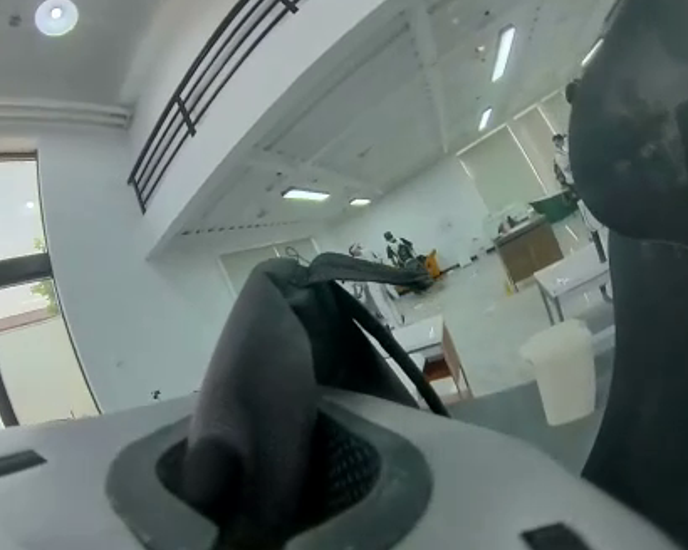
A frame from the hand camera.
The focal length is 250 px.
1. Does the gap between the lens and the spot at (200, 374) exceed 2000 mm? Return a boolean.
True
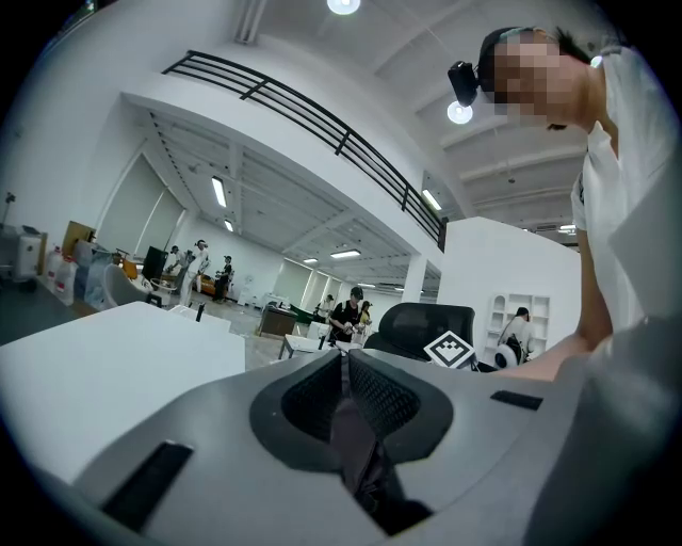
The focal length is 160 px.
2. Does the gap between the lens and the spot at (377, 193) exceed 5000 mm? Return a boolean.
False
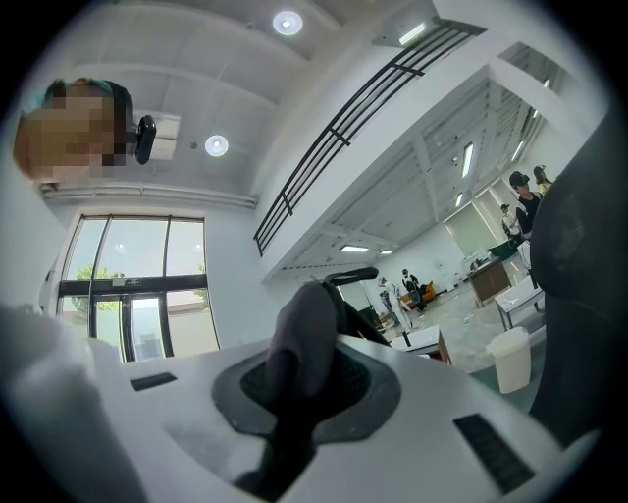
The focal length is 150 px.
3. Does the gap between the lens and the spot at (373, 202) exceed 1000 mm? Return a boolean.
True
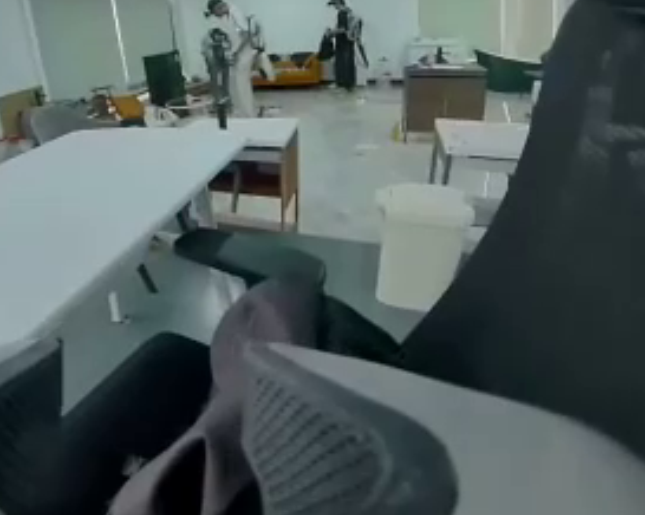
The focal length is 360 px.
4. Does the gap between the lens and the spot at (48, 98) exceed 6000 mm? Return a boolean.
False
